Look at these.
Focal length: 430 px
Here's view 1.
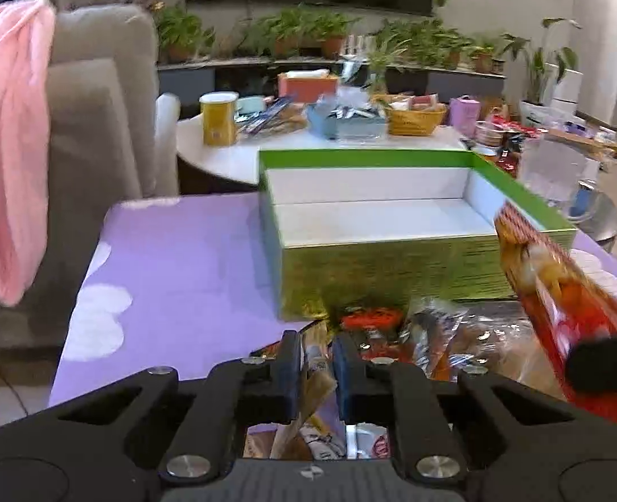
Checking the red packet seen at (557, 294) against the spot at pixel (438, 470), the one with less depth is the spot at pixel (438, 470).
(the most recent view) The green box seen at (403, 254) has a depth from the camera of 31.7 centimetres.
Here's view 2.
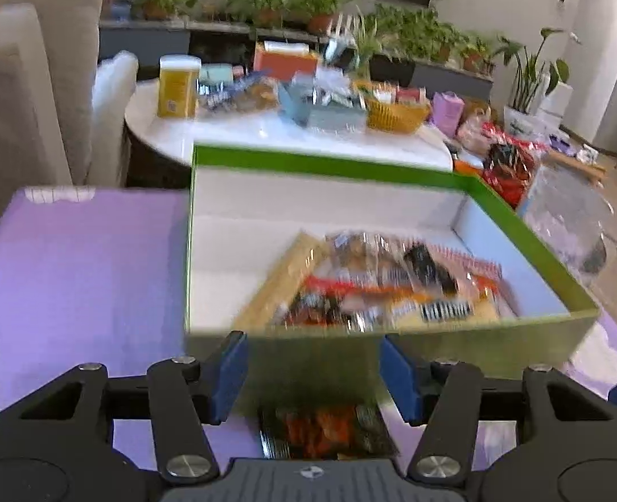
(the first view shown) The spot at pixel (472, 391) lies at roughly 8.5 centimetres from the camera.
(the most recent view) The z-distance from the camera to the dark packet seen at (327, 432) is 21.3 centimetres.
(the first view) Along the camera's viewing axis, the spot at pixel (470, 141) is 114.3 centimetres out.
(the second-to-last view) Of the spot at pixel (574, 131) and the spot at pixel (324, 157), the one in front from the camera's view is the spot at pixel (324, 157).
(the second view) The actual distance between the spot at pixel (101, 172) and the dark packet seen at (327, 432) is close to 61.6 centimetres.
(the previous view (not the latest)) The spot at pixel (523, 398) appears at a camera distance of 8.0 centimetres.
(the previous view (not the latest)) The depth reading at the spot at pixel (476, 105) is 249.0 centimetres.
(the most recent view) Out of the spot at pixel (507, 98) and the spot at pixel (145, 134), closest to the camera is the spot at pixel (145, 134).
